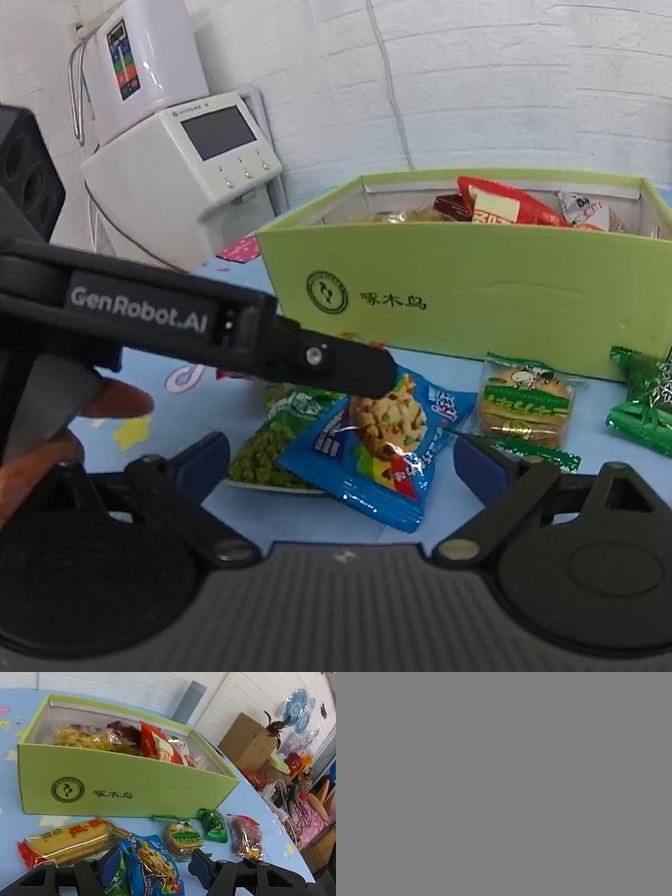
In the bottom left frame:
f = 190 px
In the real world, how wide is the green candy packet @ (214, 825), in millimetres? roughly 36 mm
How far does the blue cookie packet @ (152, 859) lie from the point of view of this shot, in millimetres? roughly 183 mm
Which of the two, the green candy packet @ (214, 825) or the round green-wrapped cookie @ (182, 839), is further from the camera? the green candy packet
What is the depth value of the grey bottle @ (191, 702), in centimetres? roughly 59.0 cm
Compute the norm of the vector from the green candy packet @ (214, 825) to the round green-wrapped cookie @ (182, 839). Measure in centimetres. roughly 7.3 cm
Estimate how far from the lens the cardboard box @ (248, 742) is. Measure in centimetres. roughly 80.1 cm
